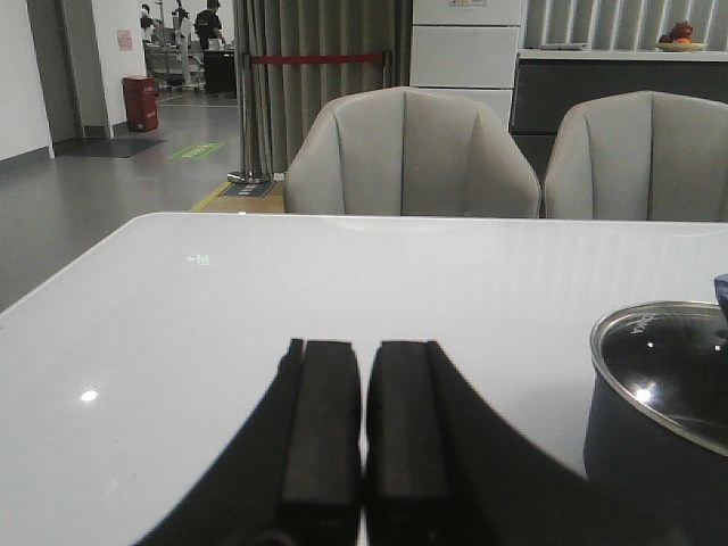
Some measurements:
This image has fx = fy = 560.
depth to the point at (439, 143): 1.13 metres.
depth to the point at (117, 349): 0.49 metres.
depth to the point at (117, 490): 0.35 metres.
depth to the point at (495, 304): 0.59 metres.
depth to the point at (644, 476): 0.29 metres.
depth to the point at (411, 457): 0.08 metres.
